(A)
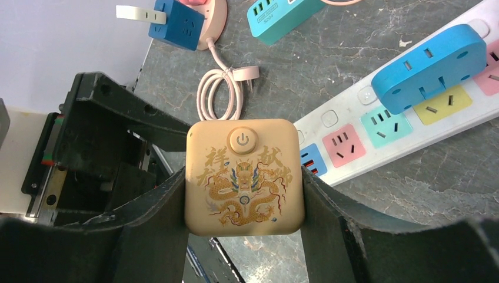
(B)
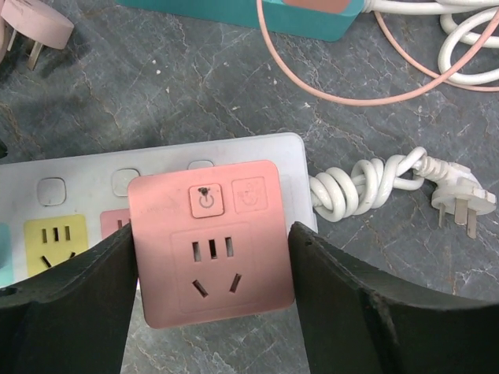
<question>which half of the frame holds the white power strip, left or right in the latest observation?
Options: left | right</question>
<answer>left</answer>
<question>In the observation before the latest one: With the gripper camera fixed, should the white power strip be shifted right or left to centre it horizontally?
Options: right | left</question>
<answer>left</answer>
